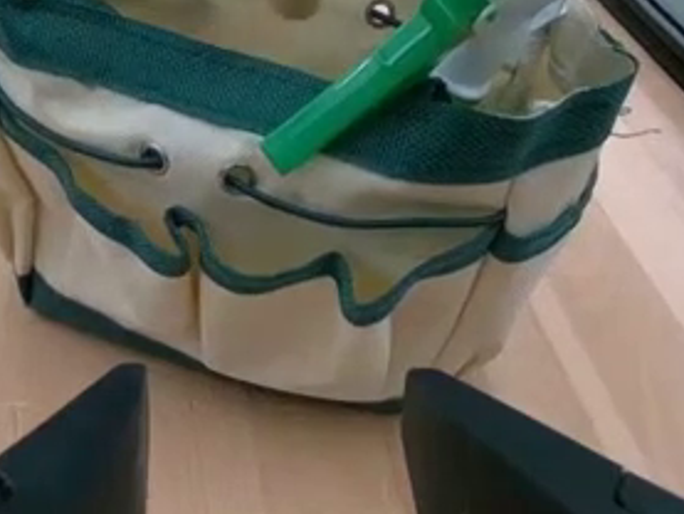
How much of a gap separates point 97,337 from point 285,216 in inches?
4.83

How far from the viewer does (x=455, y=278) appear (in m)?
0.237

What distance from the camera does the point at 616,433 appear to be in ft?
1.029

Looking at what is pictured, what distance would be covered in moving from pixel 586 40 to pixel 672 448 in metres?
0.163

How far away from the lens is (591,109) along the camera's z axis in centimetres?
21.3

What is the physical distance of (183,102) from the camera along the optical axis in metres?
0.214

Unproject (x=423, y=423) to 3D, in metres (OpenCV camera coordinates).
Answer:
(0.009, 0.020, 0.099)

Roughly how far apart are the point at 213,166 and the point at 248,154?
0.010 meters

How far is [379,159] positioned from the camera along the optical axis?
210 mm

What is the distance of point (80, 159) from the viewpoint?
0.225 m

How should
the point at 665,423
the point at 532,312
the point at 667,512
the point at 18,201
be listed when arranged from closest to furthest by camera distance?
the point at 667,512 → the point at 18,201 → the point at 665,423 → the point at 532,312

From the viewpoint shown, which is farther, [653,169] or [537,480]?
[653,169]

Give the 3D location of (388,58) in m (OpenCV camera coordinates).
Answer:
(0.010, -0.049, 0.201)

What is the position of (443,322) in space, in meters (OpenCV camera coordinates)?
(0.029, 0.020, 0.248)

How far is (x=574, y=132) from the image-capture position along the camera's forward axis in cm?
21.5

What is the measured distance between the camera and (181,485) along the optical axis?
10.42 inches

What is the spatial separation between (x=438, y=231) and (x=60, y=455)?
16.2 cm

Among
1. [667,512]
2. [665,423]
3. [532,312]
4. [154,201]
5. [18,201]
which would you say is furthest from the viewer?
[532,312]

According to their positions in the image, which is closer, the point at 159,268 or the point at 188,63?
the point at 188,63

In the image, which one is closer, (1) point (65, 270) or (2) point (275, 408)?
(1) point (65, 270)

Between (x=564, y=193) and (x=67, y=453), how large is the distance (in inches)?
6.98

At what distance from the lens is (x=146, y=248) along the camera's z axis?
0.239 m
